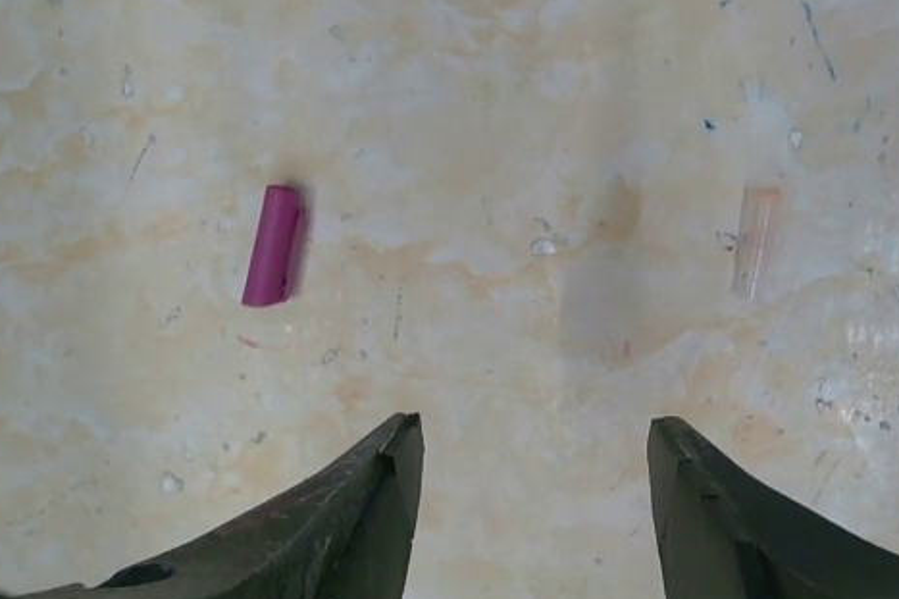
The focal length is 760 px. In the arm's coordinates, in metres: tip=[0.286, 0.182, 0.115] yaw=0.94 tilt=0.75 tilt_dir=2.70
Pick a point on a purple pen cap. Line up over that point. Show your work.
Purple pen cap: pixel (280, 230)
Where the gripper would land: (594, 343)
Gap right in the picture ≈ -0.103 m
Gap up in the picture ≈ 0.036 m
Picture right, in the arm's axes = (cos(yaw), sin(yaw)) = (cos(0.94), sin(0.94)) = (0.590, 0.808)
Picture up, in the arm's axes = (-sin(yaw), cos(yaw)) = (-0.808, 0.590)
Move = gap right × picture right + gap up × picture up = -0.103 × (0.590, 0.808) + 0.036 × (-0.808, 0.590) = (-0.090, -0.062) m
Target = tip + move = (0.286, 0.182) + (-0.090, -0.062) = (0.196, 0.120) m
Length of the move = √((-0.090)² + (-0.062)²) = 0.109 m
Already lined up (within 0.02 m)? 0.109 ≥ 0.02, so no
